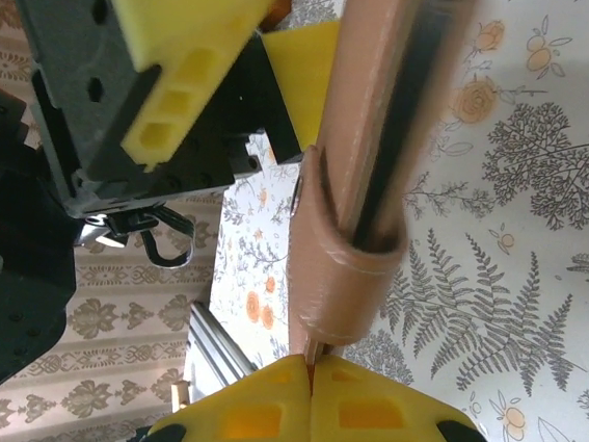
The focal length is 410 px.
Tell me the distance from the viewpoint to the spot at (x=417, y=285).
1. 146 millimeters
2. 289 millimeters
2. 289 millimeters
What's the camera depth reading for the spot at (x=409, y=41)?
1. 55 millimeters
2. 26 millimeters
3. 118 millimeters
1. 55 millimeters
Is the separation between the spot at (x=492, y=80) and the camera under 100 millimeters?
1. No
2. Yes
1. No
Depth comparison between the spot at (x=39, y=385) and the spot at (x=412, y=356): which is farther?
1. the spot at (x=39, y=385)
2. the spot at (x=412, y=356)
1. the spot at (x=39, y=385)
